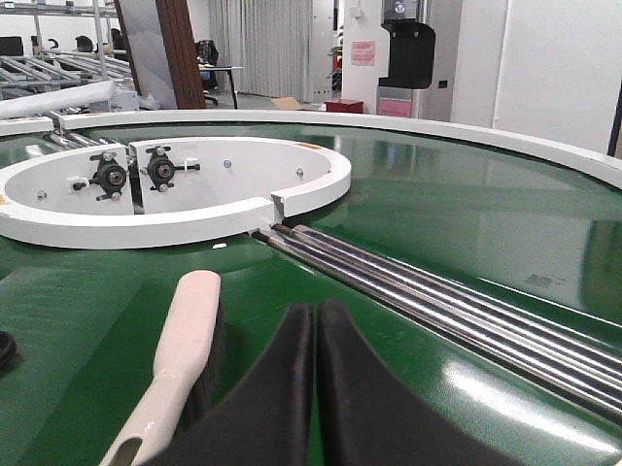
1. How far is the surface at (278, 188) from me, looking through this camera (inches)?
approximately 44.3 inches
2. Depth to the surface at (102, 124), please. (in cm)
approximately 152.7 centimeters
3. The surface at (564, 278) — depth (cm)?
approximately 55.7 centimeters
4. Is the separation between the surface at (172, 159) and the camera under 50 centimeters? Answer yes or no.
no
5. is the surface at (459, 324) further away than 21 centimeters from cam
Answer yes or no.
yes
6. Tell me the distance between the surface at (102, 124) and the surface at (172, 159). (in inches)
approximately 21.3 inches
